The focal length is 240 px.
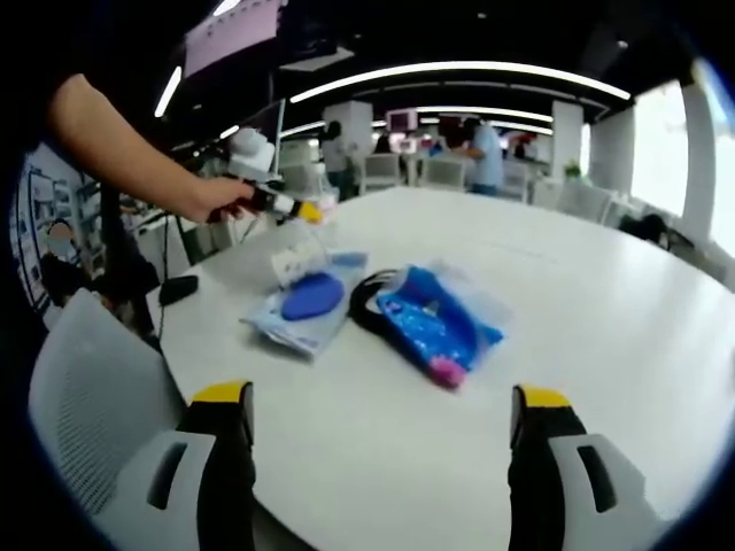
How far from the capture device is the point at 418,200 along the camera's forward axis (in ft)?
2.943

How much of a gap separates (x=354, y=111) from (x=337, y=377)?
5.860m

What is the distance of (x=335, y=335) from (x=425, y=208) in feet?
2.025

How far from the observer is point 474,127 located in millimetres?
2096

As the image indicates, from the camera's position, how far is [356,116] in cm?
463.3

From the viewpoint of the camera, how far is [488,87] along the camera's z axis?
3.676 metres

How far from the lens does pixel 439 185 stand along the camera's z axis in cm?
249.4

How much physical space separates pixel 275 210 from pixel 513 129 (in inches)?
240.41

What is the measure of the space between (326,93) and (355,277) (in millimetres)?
5978

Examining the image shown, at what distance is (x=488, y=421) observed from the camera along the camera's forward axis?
16.9 centimetres

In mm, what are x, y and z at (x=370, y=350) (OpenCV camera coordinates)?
(-8, 77, 256)

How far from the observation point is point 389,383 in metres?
0.217

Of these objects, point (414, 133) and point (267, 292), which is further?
point (414, 133)

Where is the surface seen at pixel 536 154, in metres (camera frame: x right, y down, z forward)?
(3.678, -2.908, 4.213)

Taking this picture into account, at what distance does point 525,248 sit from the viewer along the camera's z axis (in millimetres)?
475

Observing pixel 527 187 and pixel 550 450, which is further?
pixel 527 187

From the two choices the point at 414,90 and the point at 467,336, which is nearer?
the point at 467,336

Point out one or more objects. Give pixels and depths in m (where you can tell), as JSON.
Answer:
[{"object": "flat blue pouch", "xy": [303, 303], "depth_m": 0.315}, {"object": "cable", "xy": [366, 300]}, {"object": "blue bag", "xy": [435, 321], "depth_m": 0.250}]
